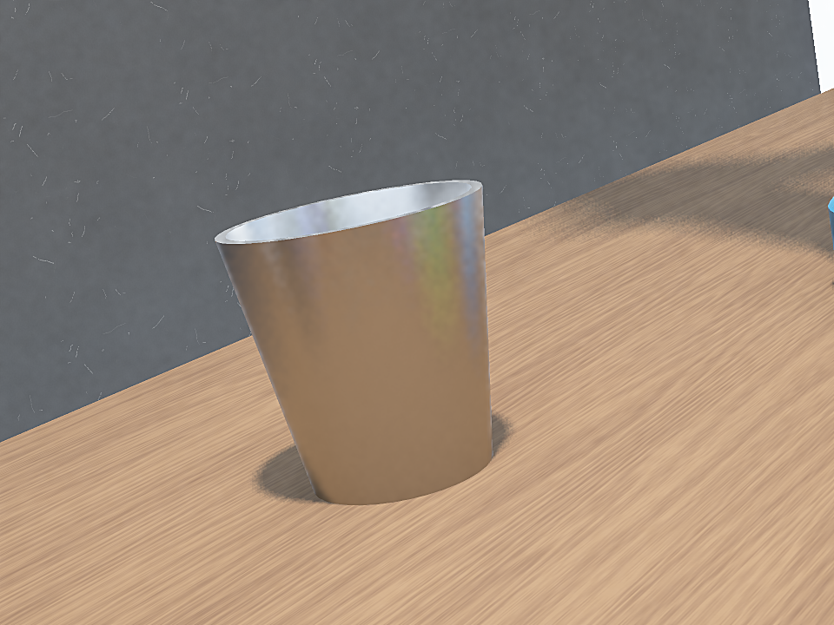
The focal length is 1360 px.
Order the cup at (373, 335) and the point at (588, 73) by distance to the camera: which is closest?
The cup at (373, 335)
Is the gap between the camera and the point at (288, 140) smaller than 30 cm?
No
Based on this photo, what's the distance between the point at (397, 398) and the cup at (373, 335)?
About 1.9 cm
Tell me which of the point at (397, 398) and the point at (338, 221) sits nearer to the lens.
The point at (397, 398)
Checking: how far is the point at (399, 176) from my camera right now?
About 85.5 cm
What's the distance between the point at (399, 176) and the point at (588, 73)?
About 25.0 cm
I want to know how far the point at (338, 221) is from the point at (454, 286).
About 6.6 cm
